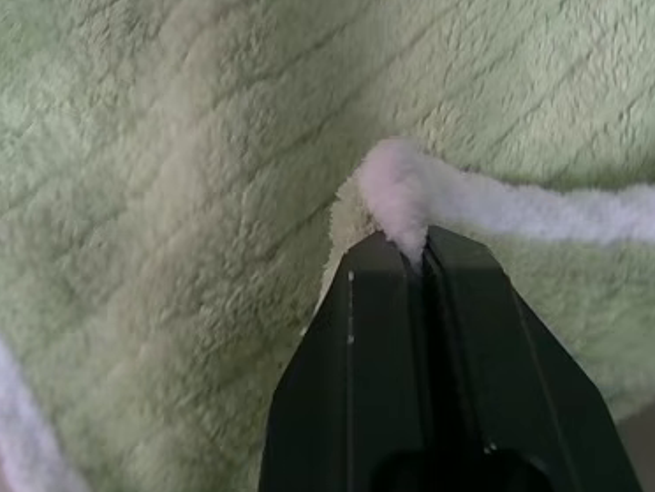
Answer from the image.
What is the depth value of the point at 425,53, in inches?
It's roughly 4.5 in from the lens.
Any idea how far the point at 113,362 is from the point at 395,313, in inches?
Around 1.9 in, point to point.
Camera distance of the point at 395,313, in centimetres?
I'd say 7.2 cm.
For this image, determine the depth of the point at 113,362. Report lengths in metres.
Close to 0.100 m.
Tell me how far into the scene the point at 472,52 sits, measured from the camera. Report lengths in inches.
Its depth is about 4.4 in.
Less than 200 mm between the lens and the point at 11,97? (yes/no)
Yes
